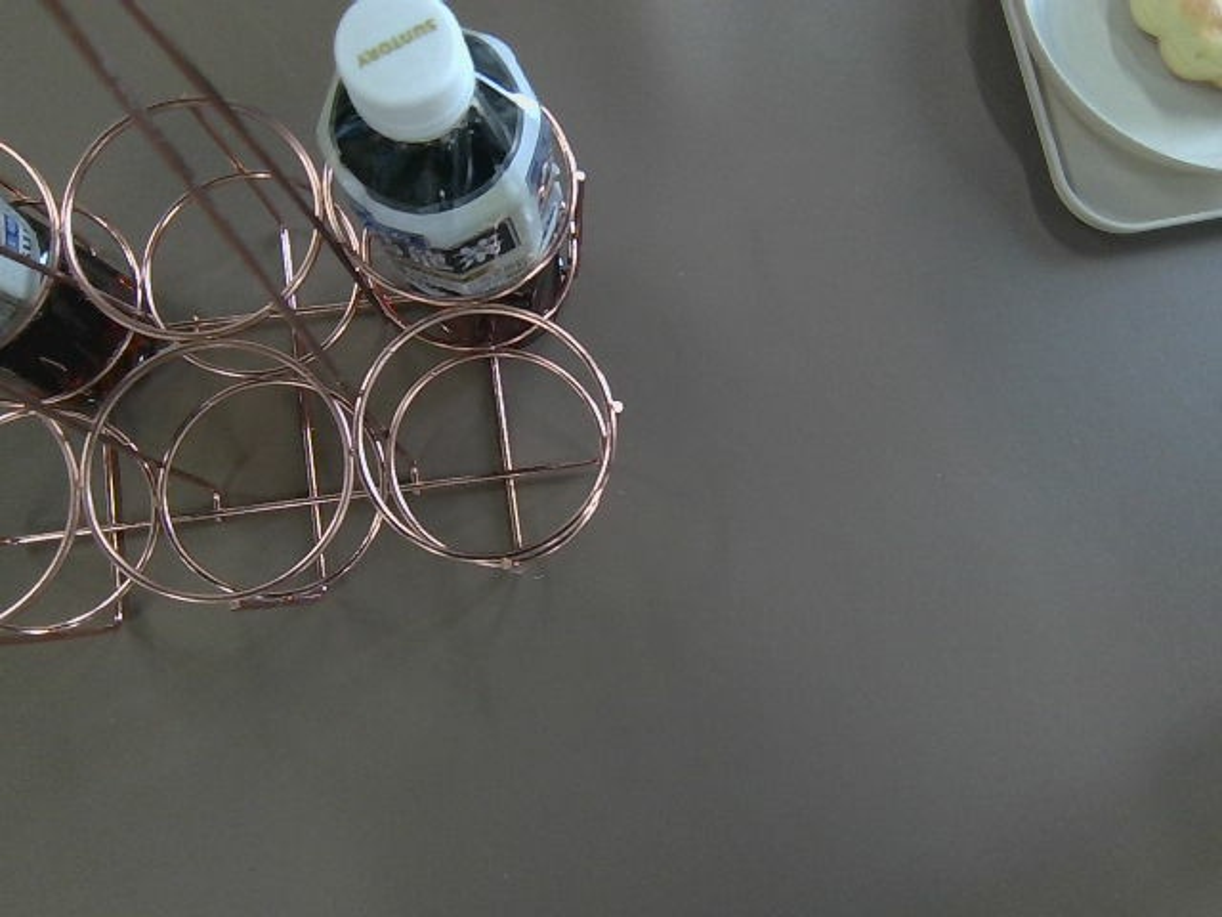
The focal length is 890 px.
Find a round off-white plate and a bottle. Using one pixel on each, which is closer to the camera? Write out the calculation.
Round off-white plate: pixel (1100, 62), depth ~ 44.8 cm
Bottle: pixel (434, 128), depth ~ 21.5 cm
Compare the depths: 21.5 < 44.8
Closer: bottle
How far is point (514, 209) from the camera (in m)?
0.250
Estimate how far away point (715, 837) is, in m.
0.390
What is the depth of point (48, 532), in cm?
39.2
